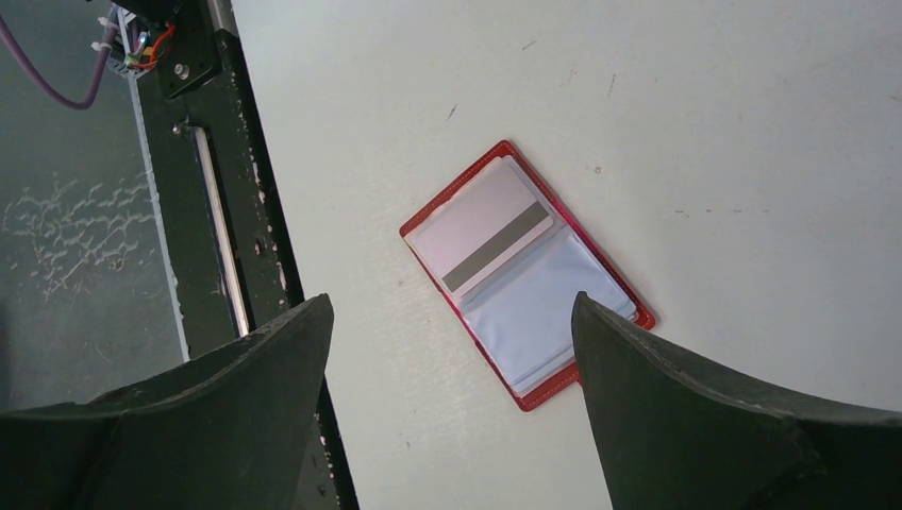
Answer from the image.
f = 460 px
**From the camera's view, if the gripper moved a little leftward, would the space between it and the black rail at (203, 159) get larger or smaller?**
Smaller.

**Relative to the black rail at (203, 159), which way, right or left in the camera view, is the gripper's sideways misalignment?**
Right.

